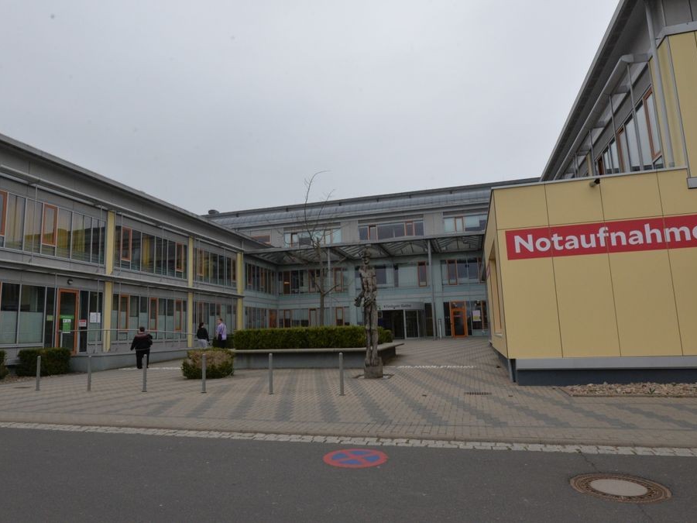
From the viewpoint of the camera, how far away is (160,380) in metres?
14.8

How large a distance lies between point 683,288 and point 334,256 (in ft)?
93.2

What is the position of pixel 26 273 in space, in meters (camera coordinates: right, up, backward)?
(-11.70, -0.45, -18.07)

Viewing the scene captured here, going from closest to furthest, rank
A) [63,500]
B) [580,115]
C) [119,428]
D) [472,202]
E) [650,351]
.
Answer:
1. [63,500]
2. [119,428]
3. [650,351]
4. [580,115]
5. [472,202]

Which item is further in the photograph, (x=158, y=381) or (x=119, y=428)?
(x=158, y=381)

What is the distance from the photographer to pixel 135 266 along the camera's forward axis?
2433cm

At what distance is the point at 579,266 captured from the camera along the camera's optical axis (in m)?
11.6

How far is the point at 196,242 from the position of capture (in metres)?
30.1

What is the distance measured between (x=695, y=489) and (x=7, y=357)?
18.8 m

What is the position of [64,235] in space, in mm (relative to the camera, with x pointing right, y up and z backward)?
(-11483, 1031, -20198)

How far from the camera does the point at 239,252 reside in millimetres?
35385

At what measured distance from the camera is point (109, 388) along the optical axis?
13.3 metres

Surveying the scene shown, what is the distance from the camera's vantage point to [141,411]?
372 inches

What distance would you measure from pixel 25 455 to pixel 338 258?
108ft

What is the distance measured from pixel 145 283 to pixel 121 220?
3202 millimetres

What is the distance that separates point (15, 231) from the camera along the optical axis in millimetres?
17938

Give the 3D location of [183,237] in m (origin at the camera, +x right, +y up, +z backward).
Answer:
(-9.37, 1.36, -28.83)

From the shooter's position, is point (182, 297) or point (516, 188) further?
point (182, 297)

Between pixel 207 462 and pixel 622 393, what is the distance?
8.20m

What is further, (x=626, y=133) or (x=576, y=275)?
(x=626, y=133)

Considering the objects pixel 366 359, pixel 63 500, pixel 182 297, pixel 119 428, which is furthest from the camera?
pixel 182 297

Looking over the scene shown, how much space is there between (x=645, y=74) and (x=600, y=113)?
144 inches

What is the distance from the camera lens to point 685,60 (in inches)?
469
